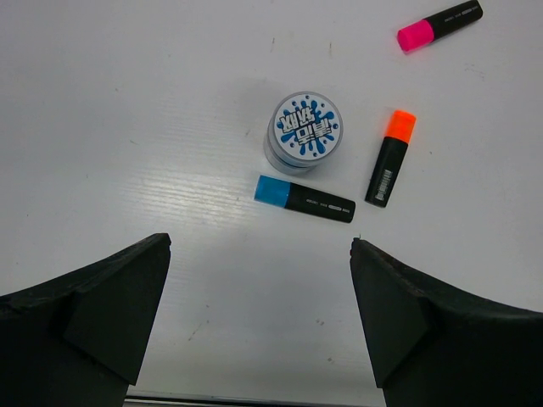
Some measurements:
Operator: After a 40 centimeters push forward along its pointing axis, is the end effector still shy of the orange-capped highlighter @ x=402, y=122?
Robot: no
Operator: To center the gripper on the pink-capped highlighter @ x=447, y=21, go left or right?
Robot: Relative to the end effector, the pink-capped highlighter @ x=447, y=21 falls on the right.
Operator: How much farther forward along the tool axis is the blue-capped highlighter @ x=289, y=195 than the fingertips (cm)?
Robot: Depth-wise, along the approach, the blue-capped highlighter @ x=289, y=195 lies in front of the fingers by 13.9 centimeters.
Operator: To center the gripper on the blue-capped highlighter @ x=289, y=195, go left or right?
Robot: Relative to my fingers, the blue-capped highlighter @ x=289, y=195 is on my right.
Operator: In this wrist-cam shot, is the orange-capped highlighter @ x=402, y=122 on the left or the right side of the fingers?
Robot: The lateral correction needed for the orange-capped highlighter @ x=402, y=122 is to the right.
